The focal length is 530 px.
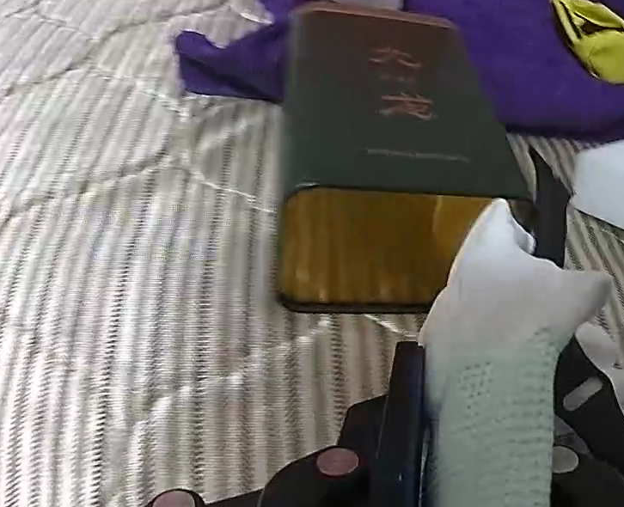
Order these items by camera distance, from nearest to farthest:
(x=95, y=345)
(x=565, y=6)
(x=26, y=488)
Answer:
(x=26, y=488), (x=95, y=345), (x=565, y=6)

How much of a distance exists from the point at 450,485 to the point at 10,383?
0.507 ft

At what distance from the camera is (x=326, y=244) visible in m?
0.163

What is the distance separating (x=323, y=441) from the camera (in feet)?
0.531

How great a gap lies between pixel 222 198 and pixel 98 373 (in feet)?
0.298

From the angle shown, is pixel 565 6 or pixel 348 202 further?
pixel 565 6

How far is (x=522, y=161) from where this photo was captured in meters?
0.259

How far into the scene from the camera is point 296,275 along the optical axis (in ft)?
0.575

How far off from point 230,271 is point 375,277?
2.26 inches

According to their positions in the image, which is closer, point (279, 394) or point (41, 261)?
point (279, 394)

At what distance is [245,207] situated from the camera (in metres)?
0.221

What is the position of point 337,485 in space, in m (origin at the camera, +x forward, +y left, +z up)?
(0.078, -0.002, -0.036)

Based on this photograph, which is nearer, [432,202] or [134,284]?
[432,202]

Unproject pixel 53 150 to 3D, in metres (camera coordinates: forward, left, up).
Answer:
(0.233, 0.129, 0.046)

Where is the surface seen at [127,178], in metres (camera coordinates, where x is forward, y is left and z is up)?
(0.226, 0.084, 0.032)

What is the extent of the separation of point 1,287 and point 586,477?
203 mm

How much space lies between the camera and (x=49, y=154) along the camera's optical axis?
0.231 m

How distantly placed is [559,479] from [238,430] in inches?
4.39

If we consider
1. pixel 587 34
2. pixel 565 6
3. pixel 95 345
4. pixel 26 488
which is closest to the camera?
pixel 26 488

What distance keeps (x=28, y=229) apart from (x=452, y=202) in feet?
0.564

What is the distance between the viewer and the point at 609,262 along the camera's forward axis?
0.718 ft

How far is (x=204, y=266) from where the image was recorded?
0.658ft

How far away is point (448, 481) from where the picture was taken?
0.080m
